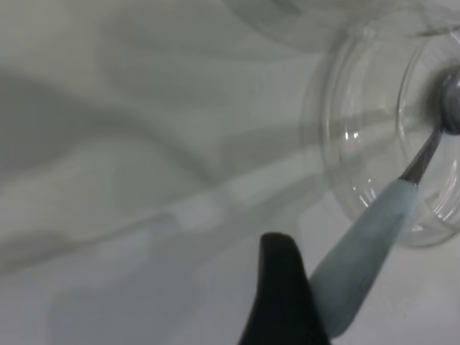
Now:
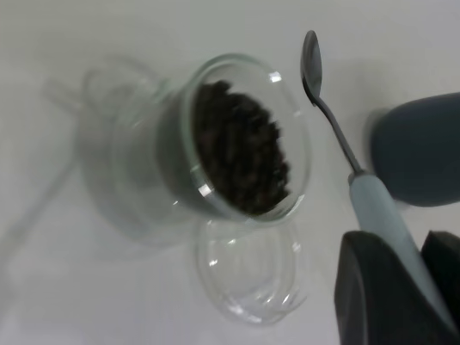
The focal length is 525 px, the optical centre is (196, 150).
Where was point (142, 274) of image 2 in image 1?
[253, 76]
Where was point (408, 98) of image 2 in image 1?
out of view
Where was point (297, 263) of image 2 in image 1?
out of view
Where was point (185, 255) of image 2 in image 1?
[325, 59]
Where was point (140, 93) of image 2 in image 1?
out of view
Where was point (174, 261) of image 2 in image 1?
[306, 64]
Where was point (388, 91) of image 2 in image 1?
out of view
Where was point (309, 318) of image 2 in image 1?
out of view
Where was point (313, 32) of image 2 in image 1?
out of view
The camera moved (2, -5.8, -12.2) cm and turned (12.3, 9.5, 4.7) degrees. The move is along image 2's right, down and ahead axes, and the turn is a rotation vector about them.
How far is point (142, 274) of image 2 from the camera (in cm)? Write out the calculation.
Match in image 1: (253, 76)
Lens distortion: small
Corrected for the turn = (253, 76) rotated by (-12.3, -9.5, -4.7) degrees = (164, 189)
Shift in y = 189 - 274 = -85 px
Pixels from centre = 189 - 150 = 39 px
Depth = (focal length * move down - pixels from centre * move ahead) / shift = (525 * (-5.8) - 39 * (-12.2)) / (-85) = (-3045 - (-475.8)) / (-85) = -2569.2 / (-85) = 30.2 cm
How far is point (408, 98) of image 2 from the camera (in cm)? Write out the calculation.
Match in image 1: out of view, so can't triangulate
Depth ~ 52.1 cm
